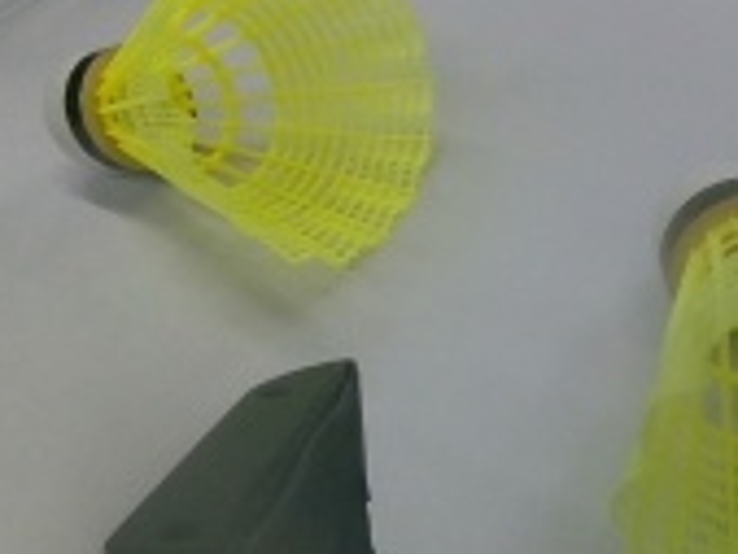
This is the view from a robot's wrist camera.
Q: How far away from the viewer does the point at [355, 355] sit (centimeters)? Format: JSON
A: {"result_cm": 18}
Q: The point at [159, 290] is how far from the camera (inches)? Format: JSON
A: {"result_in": 8}
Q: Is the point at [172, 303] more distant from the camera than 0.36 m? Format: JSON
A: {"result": false}
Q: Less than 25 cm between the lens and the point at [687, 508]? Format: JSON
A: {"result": true}
